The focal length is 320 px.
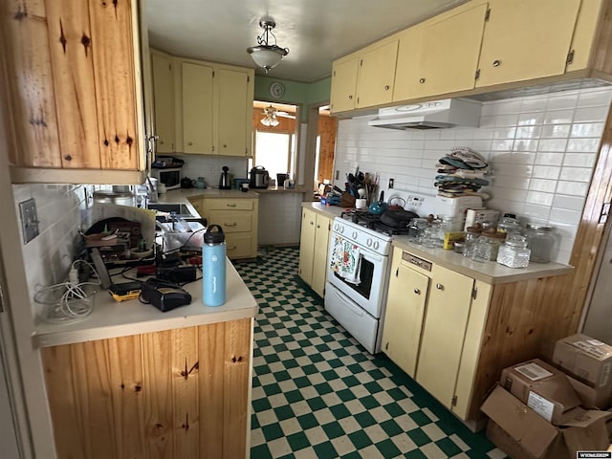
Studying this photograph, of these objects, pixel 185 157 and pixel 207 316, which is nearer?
pixel 207 316

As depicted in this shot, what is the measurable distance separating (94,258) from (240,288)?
1.75ft

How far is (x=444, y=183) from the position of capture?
2.21m

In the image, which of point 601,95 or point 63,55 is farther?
point 601,95

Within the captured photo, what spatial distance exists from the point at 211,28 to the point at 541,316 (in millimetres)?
3183

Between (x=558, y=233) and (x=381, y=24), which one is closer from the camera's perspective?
(x=558, y=233)

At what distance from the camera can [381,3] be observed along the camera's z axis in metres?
2.09

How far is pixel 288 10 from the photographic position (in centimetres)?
227

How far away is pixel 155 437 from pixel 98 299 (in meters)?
0.51

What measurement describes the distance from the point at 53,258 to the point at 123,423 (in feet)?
1.96

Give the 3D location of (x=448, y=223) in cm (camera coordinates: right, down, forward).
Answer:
(94, -4, 214)

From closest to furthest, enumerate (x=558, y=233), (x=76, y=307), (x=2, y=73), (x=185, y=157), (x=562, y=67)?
(x=2, y=73)
(x=76, y=307)
(x=562, y=67)
(x=558, y=233)
(x=185, y=157)

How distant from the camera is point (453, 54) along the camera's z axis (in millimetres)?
1978

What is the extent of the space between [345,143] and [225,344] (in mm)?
3110

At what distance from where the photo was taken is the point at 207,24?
2.64m

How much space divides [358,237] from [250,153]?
2.28 metres

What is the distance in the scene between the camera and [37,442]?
94 centimetres

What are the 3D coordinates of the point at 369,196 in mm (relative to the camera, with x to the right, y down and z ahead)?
(656, -340, 3340)

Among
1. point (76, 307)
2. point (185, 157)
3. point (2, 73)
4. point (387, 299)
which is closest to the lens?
point (2, 73)

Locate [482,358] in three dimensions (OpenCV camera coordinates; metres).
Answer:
(0.92, 0.67, 1.69)

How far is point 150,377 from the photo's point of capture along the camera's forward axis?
106 centimetres

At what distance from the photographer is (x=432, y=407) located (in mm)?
1964

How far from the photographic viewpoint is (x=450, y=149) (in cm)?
246
